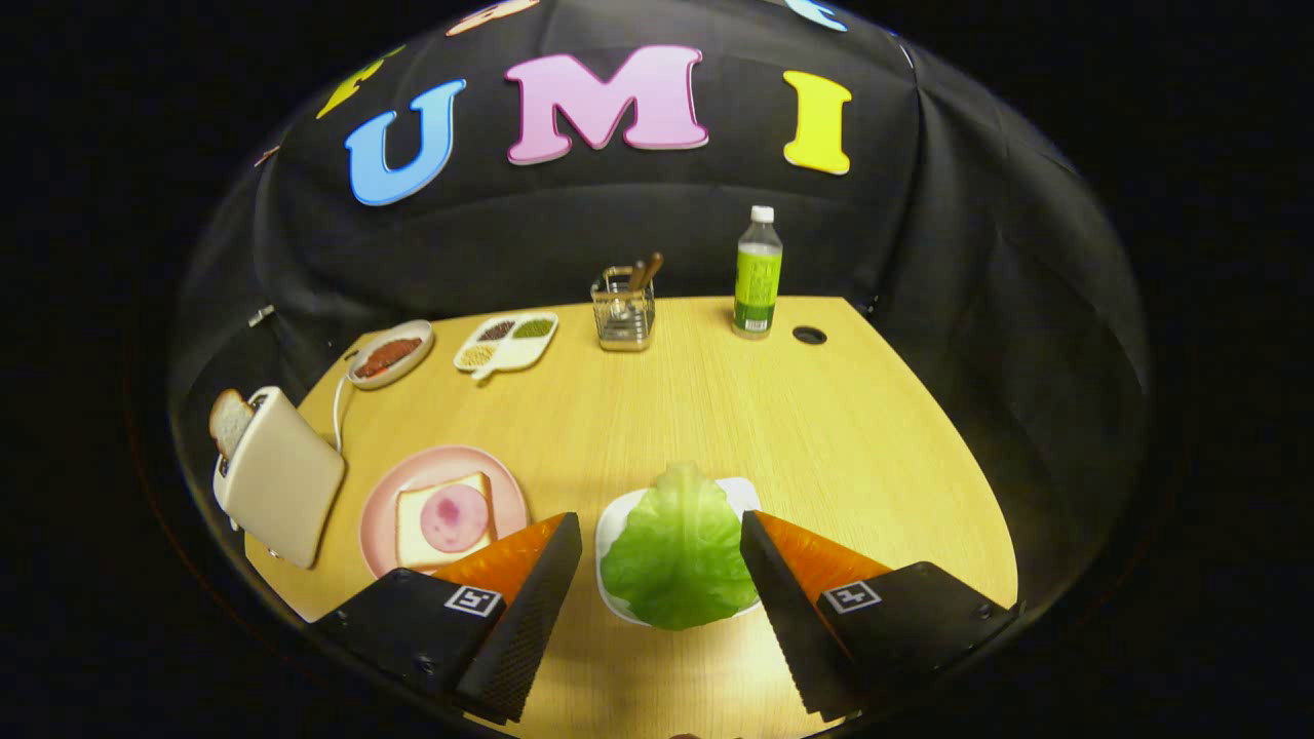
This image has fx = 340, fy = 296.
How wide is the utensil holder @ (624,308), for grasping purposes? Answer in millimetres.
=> 84 mm
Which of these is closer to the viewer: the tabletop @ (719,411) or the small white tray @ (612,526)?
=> The small white tray
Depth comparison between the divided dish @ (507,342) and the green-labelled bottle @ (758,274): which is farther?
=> The divided dish
